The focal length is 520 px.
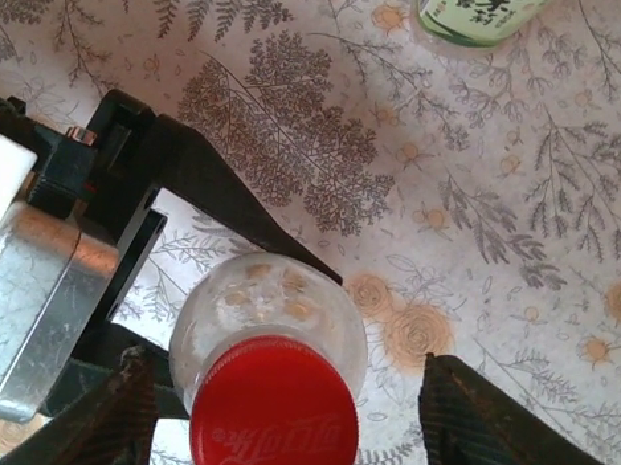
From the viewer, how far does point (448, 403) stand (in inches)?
3.33

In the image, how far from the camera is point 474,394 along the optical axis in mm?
76

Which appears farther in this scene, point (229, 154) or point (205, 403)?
point (229, 154)

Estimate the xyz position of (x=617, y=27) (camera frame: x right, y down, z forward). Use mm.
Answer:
(211, -141, 359)

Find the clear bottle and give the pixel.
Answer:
[252, 306]

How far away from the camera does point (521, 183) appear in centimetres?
35.1

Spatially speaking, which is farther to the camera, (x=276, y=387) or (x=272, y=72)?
(x=272, y=72)

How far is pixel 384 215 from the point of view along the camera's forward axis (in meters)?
0.343

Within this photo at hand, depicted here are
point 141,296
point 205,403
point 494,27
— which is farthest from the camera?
point 141,296

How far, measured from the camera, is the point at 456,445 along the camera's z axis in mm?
83

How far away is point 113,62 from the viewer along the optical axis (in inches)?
12.99

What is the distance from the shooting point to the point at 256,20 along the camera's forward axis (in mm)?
338

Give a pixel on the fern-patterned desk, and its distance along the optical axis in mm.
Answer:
[595, 221], 354 mm

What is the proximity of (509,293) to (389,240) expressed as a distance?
86 millimetres

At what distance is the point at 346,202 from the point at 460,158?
0.082m

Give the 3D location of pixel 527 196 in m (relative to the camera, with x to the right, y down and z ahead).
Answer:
(0.144, -0.024, 0.351)

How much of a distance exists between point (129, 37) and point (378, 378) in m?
0.277

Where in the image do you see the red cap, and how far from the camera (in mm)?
(277, 429), 89 mm

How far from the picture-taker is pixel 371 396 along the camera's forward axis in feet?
1.112

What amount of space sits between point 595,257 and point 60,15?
39.2 centimetres
